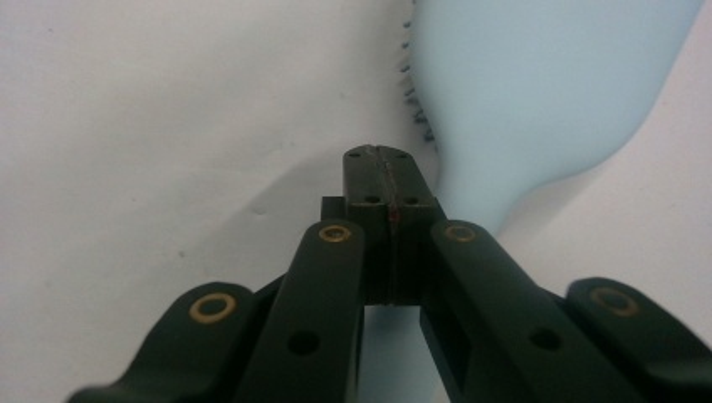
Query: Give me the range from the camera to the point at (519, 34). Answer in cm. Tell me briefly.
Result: Around 8.6 cm.
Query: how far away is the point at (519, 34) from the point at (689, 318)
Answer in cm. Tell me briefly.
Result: 12.5 cm
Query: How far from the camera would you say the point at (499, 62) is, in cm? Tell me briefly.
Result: Estimated at 8.8 cm.
